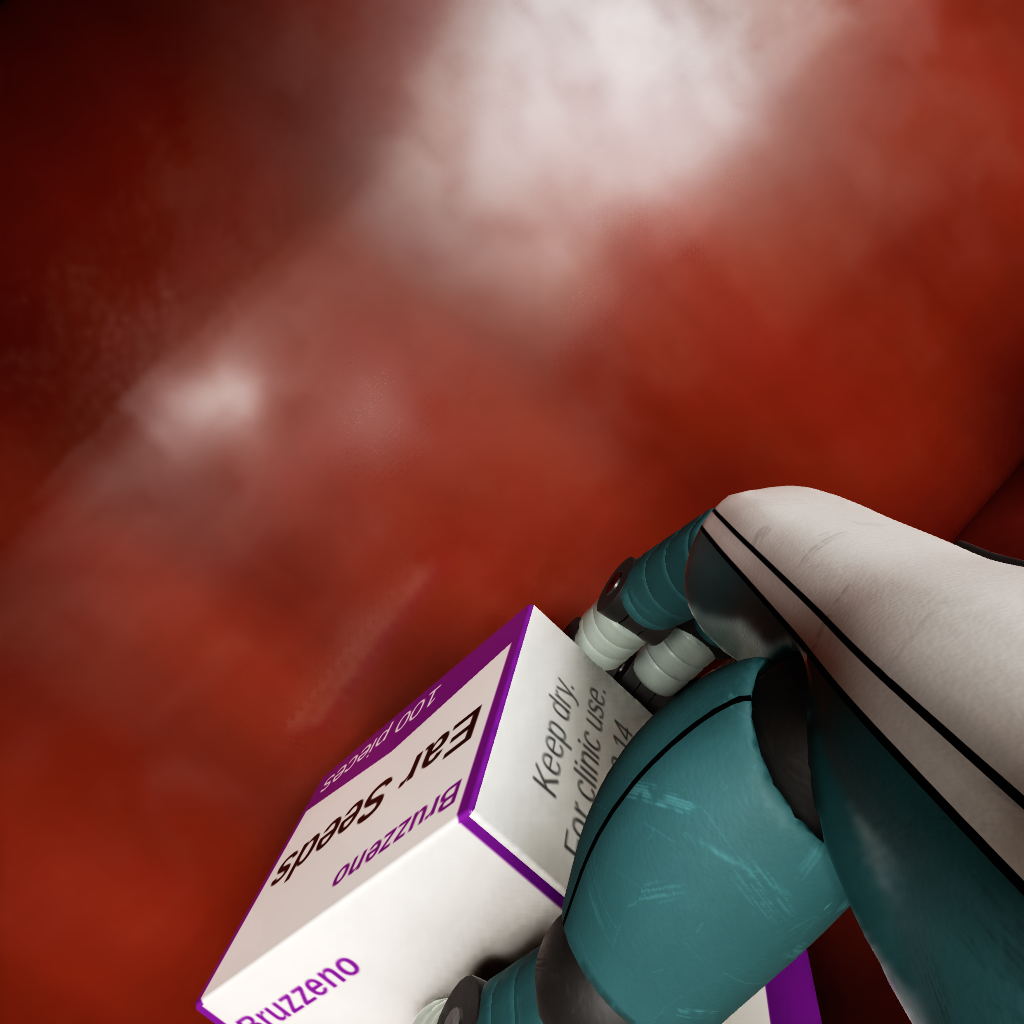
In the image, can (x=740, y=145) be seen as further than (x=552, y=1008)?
Yes

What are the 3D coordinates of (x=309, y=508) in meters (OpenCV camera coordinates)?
(-0.063, -0.001, 0.232)

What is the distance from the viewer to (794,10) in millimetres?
253

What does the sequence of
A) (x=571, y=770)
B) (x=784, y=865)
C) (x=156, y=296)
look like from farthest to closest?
(x=156, y=296)
(x=571, y=770)
(x=784, y=865)

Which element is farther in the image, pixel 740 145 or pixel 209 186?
pixel 740 145

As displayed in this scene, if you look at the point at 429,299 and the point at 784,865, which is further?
the point at 429,299

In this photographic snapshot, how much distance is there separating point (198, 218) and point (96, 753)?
162mm

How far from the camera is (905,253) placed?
0.268 metres

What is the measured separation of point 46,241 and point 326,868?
0.187 meters

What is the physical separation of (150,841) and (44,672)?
61 mm

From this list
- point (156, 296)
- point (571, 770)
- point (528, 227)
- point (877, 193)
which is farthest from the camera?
point (877, 193)

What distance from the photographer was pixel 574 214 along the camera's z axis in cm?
24.3

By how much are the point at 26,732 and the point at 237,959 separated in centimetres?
11.0

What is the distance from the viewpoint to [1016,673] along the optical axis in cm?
6.1

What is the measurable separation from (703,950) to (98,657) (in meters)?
0.201

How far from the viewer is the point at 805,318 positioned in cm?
26.2

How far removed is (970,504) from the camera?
0.921ft

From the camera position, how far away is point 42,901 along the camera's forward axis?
22.4cm

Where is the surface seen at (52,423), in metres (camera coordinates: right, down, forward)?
(-0.133, -0.026, 0.216)

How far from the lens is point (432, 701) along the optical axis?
0.187m

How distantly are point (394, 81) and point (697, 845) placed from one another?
23.0cm

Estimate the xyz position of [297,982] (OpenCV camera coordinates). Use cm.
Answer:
(-4.2, 9.3, 14.8)

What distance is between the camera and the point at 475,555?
24.4 cm
